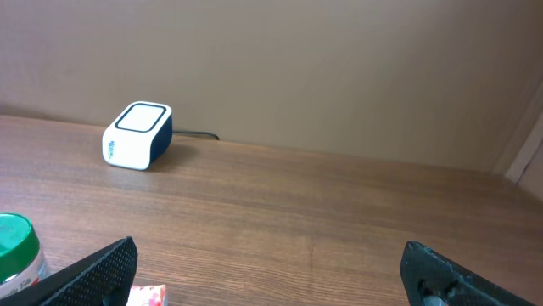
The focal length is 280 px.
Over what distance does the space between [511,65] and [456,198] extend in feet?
0.959

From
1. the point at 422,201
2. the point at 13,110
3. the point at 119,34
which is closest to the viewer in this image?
the point at 422,201

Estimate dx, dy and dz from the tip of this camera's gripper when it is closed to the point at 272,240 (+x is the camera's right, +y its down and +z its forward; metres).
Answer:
(0.005, 0.082, 0.270)

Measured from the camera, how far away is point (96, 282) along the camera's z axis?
7.3 cm

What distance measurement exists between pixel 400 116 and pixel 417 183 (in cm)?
15.0

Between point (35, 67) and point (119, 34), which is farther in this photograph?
point (35, 67)

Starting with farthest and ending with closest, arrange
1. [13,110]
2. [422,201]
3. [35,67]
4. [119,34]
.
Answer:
[13,110]
[35,67]
[119,34]
[422,201]

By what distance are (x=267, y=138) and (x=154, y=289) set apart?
0.438 meters

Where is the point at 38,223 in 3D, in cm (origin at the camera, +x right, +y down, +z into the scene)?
(-29.3, 9.0, 34.7)

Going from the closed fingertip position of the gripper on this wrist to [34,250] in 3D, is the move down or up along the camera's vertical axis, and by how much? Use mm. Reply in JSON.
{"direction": "down", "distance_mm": 46}

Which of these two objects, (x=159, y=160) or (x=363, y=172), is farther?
(x=363, y=172)

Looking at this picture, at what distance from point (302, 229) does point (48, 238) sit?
1.043 ft

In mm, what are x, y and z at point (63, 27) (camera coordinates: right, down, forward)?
(-420, -254, 556)

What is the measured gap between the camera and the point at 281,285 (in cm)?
30.3

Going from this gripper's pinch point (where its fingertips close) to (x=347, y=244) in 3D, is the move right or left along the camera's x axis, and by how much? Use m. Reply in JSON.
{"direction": "right", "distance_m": 0.107}

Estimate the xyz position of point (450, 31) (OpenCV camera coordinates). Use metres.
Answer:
(0.350, -0.232, 0.527)

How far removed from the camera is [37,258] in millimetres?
229

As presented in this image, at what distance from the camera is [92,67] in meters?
0.590

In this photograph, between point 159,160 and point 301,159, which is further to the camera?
point 301,159

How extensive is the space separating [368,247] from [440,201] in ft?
0.749

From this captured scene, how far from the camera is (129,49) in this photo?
0.570 metres

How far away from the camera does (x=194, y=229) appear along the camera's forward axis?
36.7 centimetres

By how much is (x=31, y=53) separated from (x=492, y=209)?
972 mm

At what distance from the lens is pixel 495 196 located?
21.48 inches

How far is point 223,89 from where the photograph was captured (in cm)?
59.8

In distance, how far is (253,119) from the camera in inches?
24.61

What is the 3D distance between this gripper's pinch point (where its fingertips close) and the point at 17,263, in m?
0.232
